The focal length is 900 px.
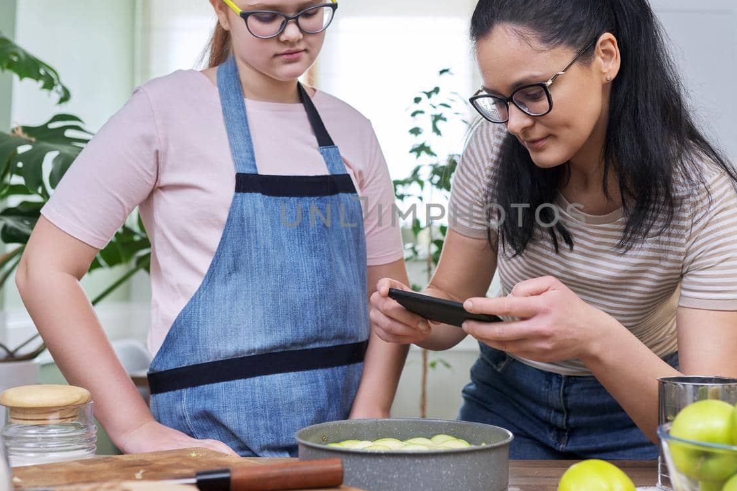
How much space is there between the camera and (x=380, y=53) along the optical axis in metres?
5.65

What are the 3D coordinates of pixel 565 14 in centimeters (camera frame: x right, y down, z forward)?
(28, -33, 124)

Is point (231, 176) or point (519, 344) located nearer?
point (519, 344)

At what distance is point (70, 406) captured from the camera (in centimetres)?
105

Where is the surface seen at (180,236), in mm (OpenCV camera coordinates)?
(-287, -14, 1402)

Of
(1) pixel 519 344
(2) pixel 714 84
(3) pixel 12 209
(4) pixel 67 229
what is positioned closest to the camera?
(1) pixel 519 344

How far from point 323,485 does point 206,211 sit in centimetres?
66

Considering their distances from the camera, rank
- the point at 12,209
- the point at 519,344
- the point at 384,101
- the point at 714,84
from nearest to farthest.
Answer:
the point at 519,344
the point at 12,209
the point at 714,84
the point at 384,101

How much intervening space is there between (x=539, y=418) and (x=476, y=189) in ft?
1.34

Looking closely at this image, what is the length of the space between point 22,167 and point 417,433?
153 cm

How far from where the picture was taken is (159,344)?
1404mm

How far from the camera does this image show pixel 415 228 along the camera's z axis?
11.6 feet

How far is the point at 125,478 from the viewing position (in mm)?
897

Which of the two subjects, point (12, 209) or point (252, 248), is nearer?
point (252, 248)

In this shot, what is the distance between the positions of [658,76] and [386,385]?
661 mm

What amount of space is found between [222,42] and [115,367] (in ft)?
1.99

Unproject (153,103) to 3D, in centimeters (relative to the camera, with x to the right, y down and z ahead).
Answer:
(-33, -22, 141)

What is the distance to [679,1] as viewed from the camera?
3024 mm

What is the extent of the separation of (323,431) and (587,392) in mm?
630

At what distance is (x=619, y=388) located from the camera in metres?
1.18

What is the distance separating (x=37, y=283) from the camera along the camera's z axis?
135 centimetres

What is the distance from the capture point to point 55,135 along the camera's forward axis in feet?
7.96

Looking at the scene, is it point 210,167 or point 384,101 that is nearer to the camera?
point 210,167
